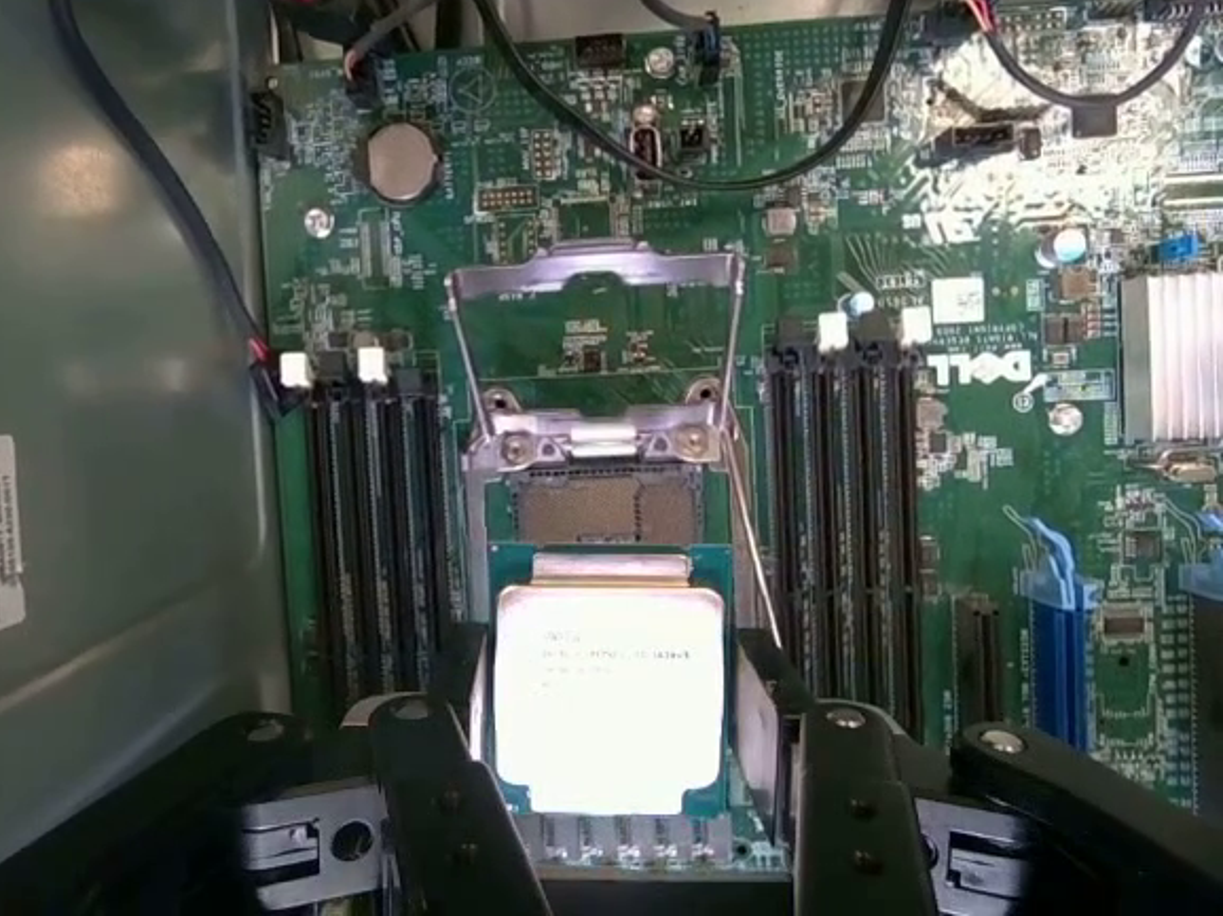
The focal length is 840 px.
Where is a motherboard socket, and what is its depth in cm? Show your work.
Position in the image: (604, 504)
Edge pixels: (515, 505), (703, 505)
Size in pixels = 703 − 515 = 188 px
Real size ≈ 5.0 cm
Distance = focal length × real size / size in pixels = 840 × 5.0 / 188 = 22.3 cm
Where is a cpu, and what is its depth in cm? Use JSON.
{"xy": [608, 703], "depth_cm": 13.8}
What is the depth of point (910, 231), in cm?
21.7
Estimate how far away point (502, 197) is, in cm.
22.4
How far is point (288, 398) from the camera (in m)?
0.219
